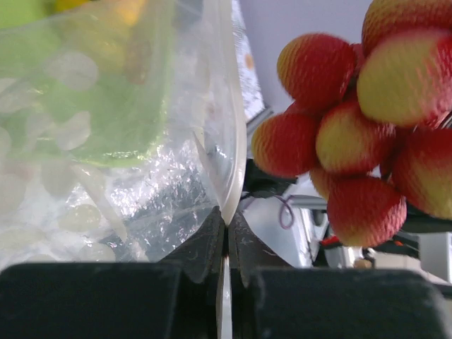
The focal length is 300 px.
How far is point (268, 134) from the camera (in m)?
0.15
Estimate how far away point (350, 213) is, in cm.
14.0
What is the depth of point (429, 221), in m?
0.49
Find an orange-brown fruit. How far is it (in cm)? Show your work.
Location: (317, 58)
Edges: (298, 103), (328, 35)
Size in pixels = √((328 − 298)² + (103 − 35)²) = 74 px
Real size ≈ 3.2 cm
Depth = focal length × real size / size in pixels = 300 × 3.2 / 74 = 13.0 cm
